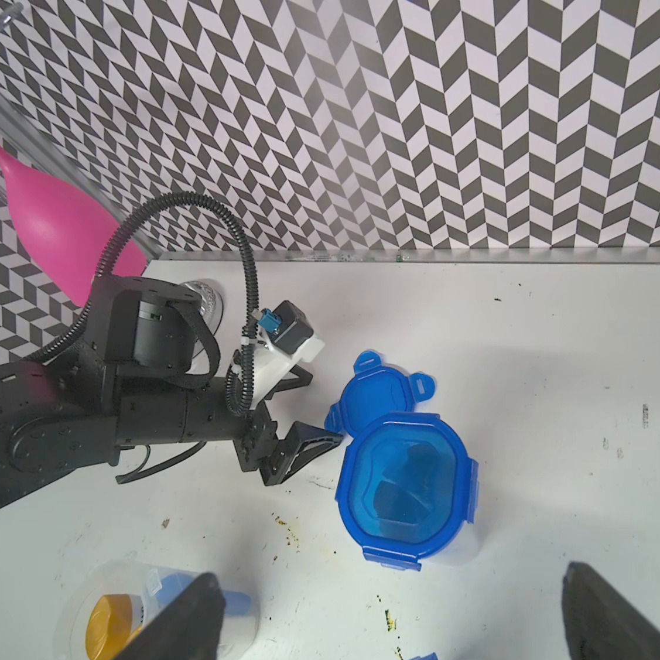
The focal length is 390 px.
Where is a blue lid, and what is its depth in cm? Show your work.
Pixel: (406, 493)
Opposite edges: (351, 534), (459, 438)
Span in pixels = sqrt((459 - 351)^2 + (534 - 438)^2) = 144 px
Real span ≈ 8.4 cm
Depth = focal length * real span / span in pixels = 390 * 8.4 / 144 = 22.8 cm
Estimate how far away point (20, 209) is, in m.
0.337
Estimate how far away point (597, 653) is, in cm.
7.3
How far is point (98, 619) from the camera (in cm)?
7.7
